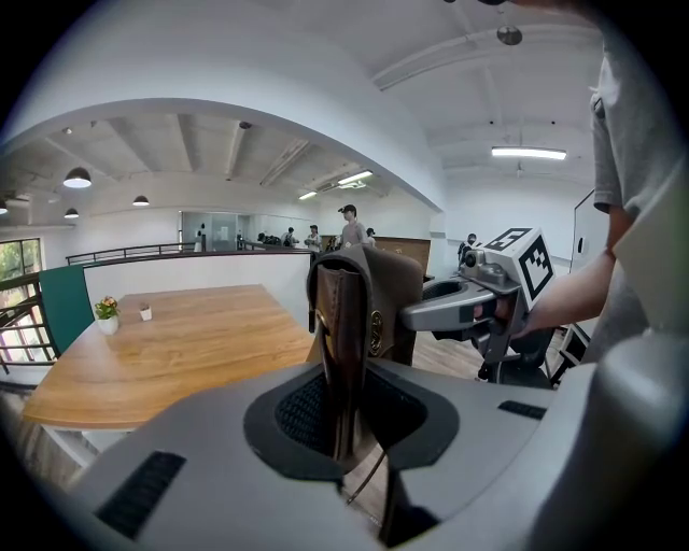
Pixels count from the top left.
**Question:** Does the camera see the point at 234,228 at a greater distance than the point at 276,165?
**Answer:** Yes

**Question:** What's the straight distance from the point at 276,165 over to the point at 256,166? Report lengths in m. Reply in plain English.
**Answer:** I get 0.83 metres.

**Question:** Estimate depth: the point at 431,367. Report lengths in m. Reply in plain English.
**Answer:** Roughly 1.41 metres.

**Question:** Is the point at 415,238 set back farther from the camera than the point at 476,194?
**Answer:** Yes

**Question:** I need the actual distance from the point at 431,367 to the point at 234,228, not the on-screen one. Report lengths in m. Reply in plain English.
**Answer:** About 7.53 metres apart.

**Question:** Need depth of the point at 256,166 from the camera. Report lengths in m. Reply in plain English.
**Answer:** Close to 4.31 metres.

